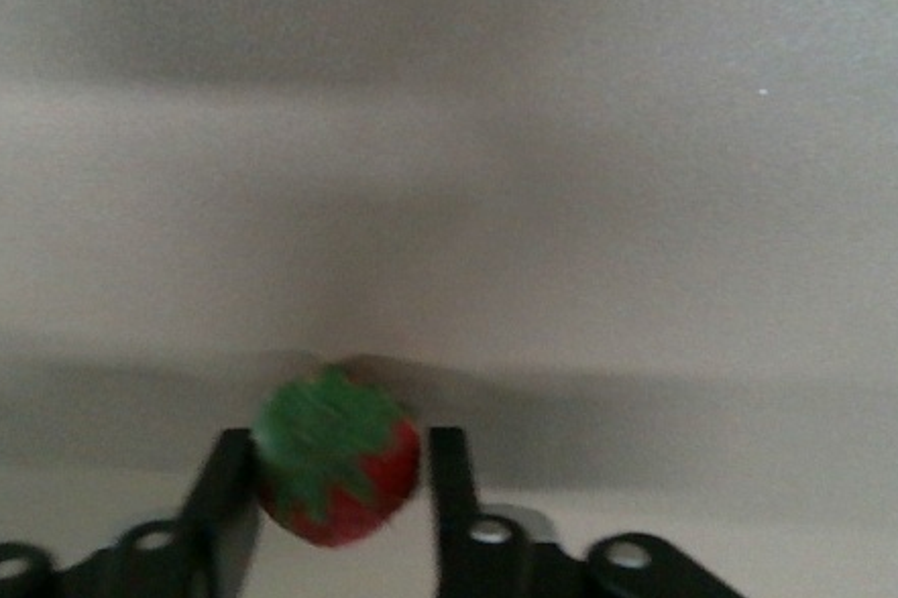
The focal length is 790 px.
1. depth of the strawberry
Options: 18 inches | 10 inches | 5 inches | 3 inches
5 inches
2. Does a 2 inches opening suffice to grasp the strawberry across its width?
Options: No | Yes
Yes
